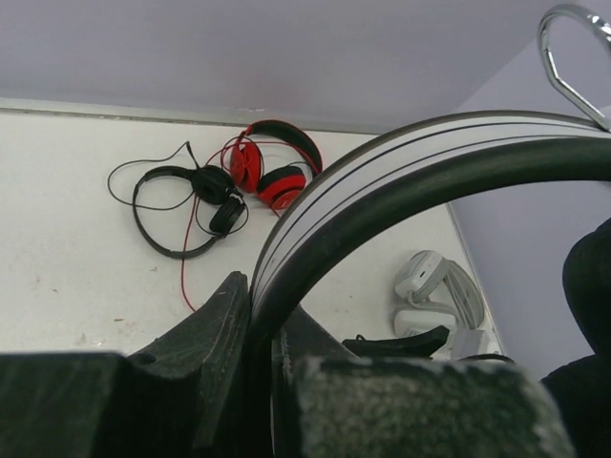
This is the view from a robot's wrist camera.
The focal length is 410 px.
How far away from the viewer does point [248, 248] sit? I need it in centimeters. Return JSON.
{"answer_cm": 71.3}
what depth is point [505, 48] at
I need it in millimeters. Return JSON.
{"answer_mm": 831}
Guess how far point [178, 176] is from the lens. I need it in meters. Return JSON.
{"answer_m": 0.706}
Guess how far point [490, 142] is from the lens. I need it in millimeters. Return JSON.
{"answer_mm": 79}
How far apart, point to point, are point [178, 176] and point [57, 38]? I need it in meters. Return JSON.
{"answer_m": 0.266}
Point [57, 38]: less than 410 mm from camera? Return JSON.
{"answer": false}
